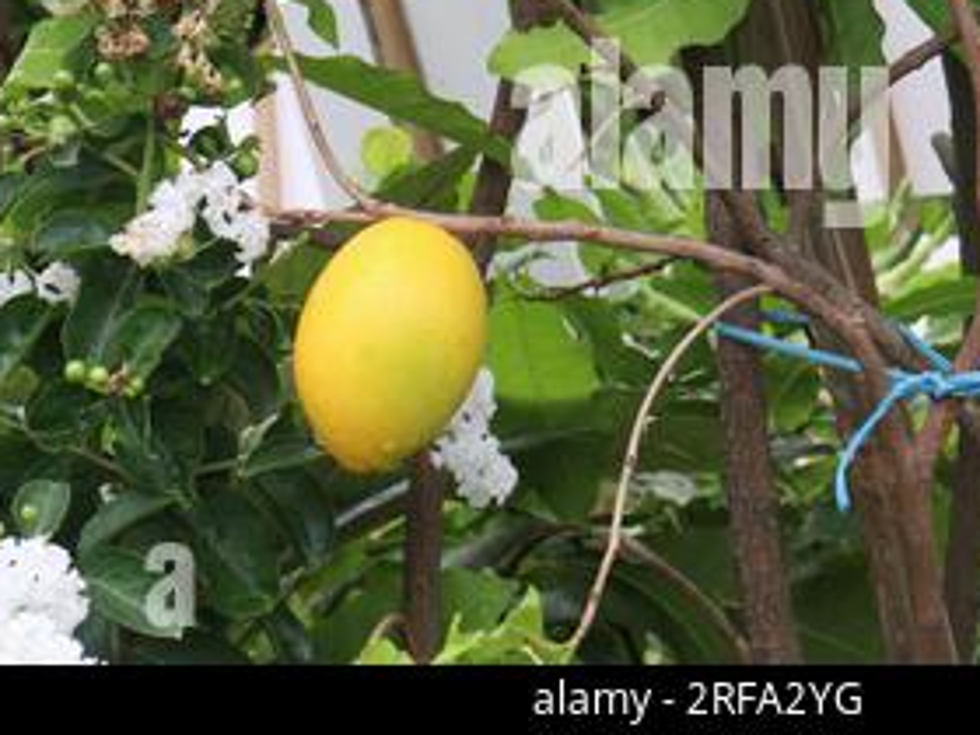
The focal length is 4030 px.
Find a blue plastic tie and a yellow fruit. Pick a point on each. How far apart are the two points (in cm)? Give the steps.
Blue plastic tie: at (901, 383), depth ≈ 126.1 cm
Yellow fruit: at (390, 344), depth ≈ 121.9 cm
Offset in the image plane ≈ 15.7 cm
Depth offset = 126.1 - 121.9 = 4.2 cm
Straight-line distance = √(offset in the image plane² + depth offset²) = √(15.7² + 4.2²) = 16.3 cm
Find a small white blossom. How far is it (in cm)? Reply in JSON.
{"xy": [19, 610], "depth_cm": 132.5}
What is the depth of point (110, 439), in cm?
142.1
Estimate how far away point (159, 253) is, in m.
1.36
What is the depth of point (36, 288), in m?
1.41
